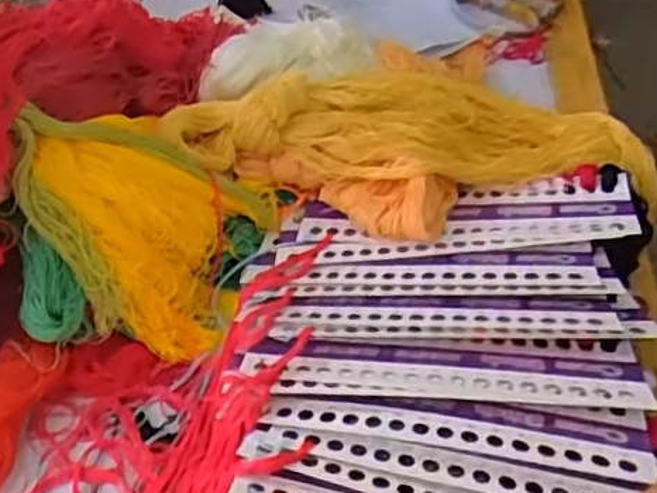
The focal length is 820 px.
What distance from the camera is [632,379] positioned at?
533 mm

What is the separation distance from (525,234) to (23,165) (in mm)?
367

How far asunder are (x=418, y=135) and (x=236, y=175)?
15.1 centimetres

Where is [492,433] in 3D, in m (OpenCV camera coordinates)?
(0.091, 0.105, 0.490)

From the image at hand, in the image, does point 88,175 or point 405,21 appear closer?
point 88,175

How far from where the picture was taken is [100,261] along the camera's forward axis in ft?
1.895

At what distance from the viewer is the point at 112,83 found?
0.658 metres

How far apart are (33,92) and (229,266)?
20.4cm

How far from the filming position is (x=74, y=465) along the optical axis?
0.574m

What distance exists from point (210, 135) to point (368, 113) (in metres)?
0.132

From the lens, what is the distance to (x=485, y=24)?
2.802ft

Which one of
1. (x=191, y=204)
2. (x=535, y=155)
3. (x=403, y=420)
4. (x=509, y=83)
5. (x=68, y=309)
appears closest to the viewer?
(x=403, y=420)

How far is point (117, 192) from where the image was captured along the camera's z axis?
591 millimetres

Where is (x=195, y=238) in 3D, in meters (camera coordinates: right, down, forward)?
(-0.103, -0.006, 0.631)

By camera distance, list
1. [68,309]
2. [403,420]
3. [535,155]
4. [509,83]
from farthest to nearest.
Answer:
[509,83] → [535,155] → [68,309] → [403,420]

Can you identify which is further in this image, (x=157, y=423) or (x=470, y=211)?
(x=470, y=211)

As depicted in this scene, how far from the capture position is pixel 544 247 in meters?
0.608

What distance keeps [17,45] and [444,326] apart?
1.192 ft

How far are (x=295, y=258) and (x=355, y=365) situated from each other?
12.1 centimetres

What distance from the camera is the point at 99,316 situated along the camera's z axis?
588mm

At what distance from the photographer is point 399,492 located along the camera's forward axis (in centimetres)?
46.3

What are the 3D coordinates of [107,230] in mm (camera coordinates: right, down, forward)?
(-160, -11, 585)
